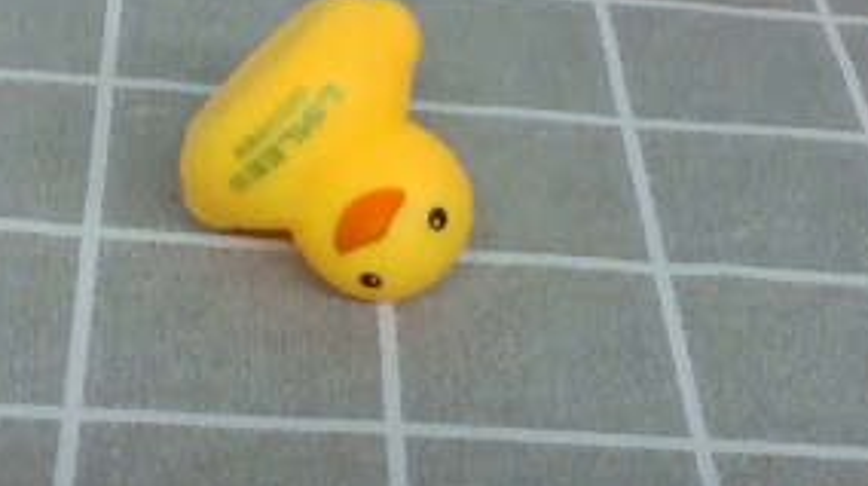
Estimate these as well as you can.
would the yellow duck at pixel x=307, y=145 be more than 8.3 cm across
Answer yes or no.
no
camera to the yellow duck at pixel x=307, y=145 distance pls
29.6 cm
